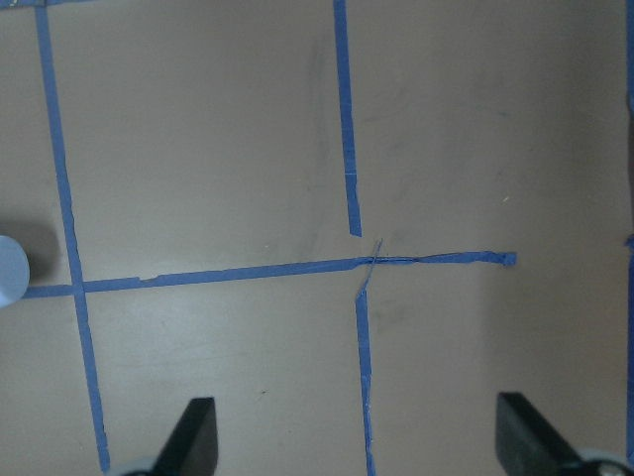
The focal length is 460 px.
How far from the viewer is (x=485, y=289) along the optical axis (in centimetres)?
40.1

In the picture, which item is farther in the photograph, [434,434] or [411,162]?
[434,434]

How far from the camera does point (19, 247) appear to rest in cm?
37.8

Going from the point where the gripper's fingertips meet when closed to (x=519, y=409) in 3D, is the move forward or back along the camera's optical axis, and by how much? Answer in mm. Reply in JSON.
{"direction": "back", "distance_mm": 29}

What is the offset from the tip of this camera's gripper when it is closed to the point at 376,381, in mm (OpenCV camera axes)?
(40, 68, 250)

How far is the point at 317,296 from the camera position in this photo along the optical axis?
402 mm

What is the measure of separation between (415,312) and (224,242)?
0.582 ft

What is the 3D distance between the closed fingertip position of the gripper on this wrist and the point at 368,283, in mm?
243

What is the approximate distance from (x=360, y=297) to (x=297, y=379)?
0.092 metres

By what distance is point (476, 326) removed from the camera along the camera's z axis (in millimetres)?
405

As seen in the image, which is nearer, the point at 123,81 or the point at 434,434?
the point at 123,81

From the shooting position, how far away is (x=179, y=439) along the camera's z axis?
11.9 centimetres

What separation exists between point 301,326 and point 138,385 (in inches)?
6.15

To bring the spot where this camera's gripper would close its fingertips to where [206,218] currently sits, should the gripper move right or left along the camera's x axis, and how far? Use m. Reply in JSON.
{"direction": "left", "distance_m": 0.108}

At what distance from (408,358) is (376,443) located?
85 mm

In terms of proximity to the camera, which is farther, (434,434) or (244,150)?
(434,434)

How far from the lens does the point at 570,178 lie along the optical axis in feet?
1.281

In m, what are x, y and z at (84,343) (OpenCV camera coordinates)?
(-0.207, 0.092, 0.408)

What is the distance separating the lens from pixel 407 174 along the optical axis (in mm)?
390

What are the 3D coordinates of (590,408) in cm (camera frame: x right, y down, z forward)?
(24.6, 15.2, 41.3)

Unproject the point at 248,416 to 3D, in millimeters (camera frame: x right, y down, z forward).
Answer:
(-63, 159, 414)

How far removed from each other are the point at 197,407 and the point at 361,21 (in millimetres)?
338

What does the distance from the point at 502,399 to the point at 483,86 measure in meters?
0.309

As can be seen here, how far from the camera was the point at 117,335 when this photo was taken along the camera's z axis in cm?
40.7

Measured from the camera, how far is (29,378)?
0.412 m
